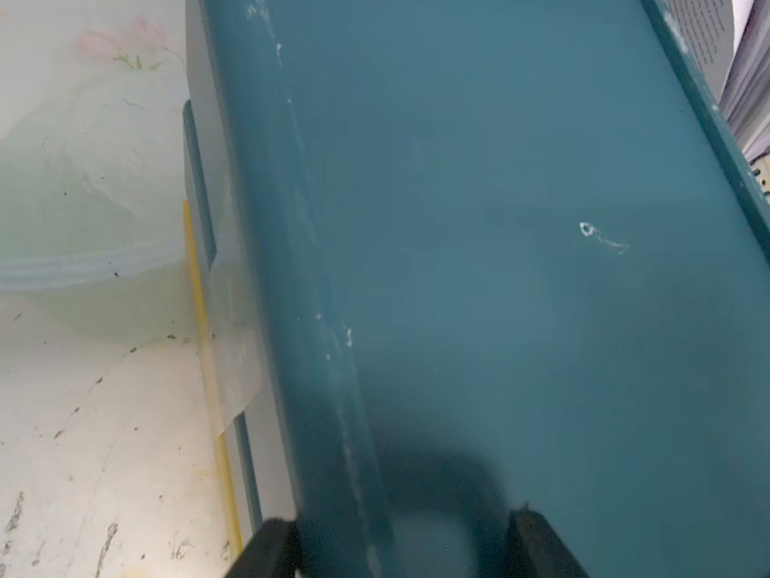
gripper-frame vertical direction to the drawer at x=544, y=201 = up
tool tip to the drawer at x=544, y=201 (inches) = 3.3
